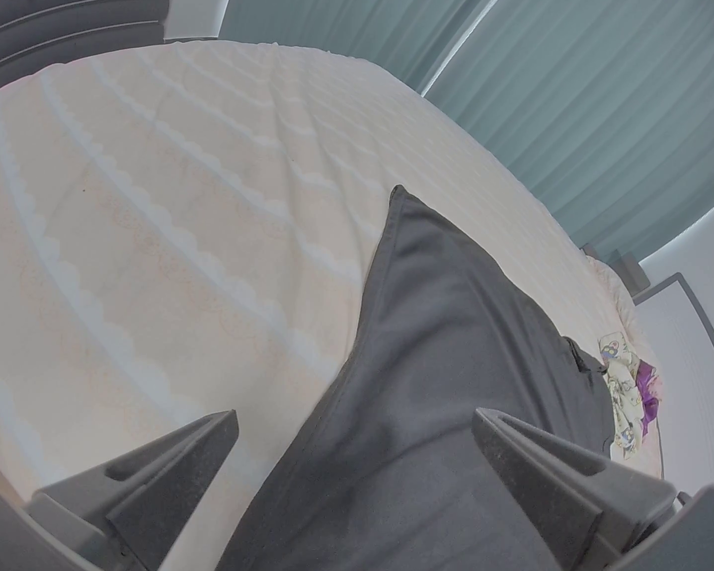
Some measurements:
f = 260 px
Who is nearer to the camera, the spot at pixel (235, 99) or the spot at pixel (560, 228)? the spot at pixel (235, 99)
Estimate how far from the lens the spot at pixel (342, 90) is. A rough figure will do. around 50 cm
From this vantage point, how far off is the spot at pixel (436, 483)? A rough figure will do. around 15 cm
